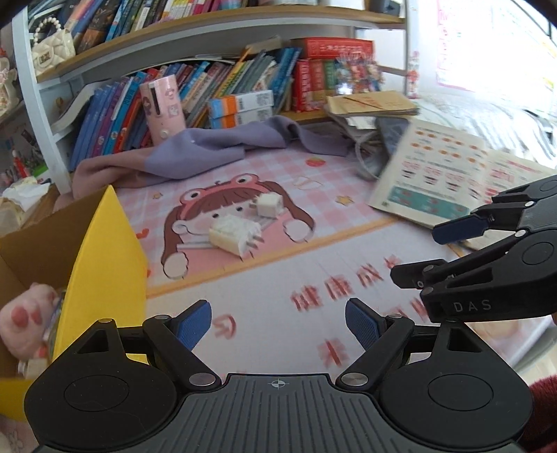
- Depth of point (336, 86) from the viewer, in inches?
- around 22.1 inches
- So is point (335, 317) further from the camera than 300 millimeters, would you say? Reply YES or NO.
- NO
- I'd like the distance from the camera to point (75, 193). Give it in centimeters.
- around 38.6 centimeters
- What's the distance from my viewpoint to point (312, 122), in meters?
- around 0.589 meters
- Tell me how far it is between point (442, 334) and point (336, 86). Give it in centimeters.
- around 64.9 centimeters
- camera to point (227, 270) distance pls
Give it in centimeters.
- around 29.1 centimeters
